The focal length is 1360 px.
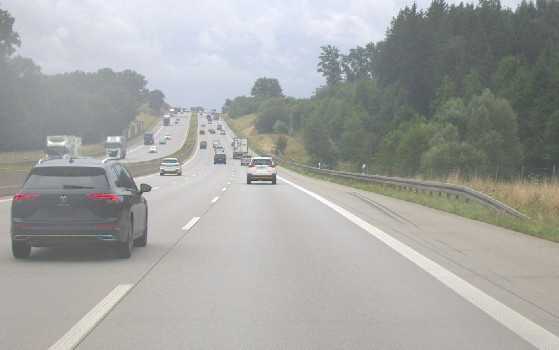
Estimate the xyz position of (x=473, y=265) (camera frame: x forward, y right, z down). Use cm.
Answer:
(1922, 274, 126)

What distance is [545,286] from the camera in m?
16.2

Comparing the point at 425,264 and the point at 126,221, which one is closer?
the point at 126,221

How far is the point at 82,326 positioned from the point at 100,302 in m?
1.97

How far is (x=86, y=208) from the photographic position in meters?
17.0

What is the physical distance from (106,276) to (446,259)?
5701 mm

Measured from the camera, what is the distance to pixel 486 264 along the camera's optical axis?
19.3m

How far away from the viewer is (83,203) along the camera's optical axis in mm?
17042

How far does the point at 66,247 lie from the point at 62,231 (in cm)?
22

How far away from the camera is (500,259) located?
66.3 ft

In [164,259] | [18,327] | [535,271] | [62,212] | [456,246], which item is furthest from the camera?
[456,246]

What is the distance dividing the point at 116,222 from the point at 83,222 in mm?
430

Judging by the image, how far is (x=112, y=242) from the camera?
17.0m

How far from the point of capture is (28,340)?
36.7 ft

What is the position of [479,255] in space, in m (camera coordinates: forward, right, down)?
(21.12, 3.10, 1.24)

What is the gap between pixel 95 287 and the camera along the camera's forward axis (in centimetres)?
1562

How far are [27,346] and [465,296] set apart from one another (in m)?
5.83

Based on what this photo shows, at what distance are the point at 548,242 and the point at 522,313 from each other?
11.5 m

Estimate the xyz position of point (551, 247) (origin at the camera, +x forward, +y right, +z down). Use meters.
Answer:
(23.33, 4.66, 1.22)

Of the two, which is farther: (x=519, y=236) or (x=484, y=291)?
(x=519, y=236)

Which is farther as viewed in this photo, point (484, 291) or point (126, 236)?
point (126, 236)

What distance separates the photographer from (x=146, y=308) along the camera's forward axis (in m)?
13.6

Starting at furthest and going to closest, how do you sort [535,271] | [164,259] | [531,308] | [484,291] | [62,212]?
[164,259] → [535,271] → [62,212] → [484,291] → [531,308]
